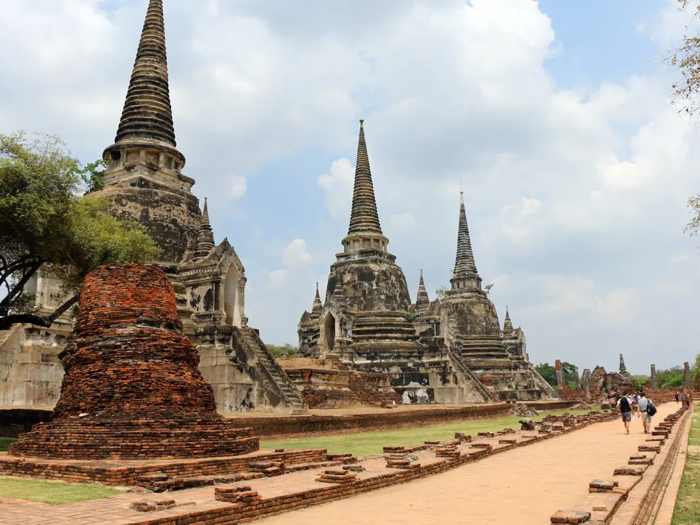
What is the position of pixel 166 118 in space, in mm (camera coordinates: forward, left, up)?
(24983, 6975, 5467)

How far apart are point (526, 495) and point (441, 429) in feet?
45.8

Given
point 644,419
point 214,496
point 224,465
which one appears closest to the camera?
point 214,496

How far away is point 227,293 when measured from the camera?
22803mm

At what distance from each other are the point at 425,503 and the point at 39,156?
11.3 m

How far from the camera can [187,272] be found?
2216 cm

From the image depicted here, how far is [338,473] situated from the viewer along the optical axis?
27.8 feet

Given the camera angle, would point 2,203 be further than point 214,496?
Yes

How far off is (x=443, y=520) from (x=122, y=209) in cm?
1812

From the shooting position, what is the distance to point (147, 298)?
1188 cm

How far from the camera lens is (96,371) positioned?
36.4ft

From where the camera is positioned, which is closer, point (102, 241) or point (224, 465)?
point (224, 465)

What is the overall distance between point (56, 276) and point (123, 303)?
9621mm

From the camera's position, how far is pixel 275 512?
7.02 metres

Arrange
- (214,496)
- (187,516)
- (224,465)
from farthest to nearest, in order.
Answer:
(224,465) → (214,496) → (187,516)

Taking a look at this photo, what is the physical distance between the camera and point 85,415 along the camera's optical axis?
1055cm

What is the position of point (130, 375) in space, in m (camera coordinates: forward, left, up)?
(10.92, 3.64, -1.87)

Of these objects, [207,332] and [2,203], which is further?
[207,332]

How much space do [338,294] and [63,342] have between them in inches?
616

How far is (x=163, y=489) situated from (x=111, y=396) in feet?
11.2

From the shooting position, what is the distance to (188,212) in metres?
23.8

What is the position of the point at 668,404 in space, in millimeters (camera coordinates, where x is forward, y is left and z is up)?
(45655, -22231, -9927)

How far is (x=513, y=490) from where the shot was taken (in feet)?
28.3
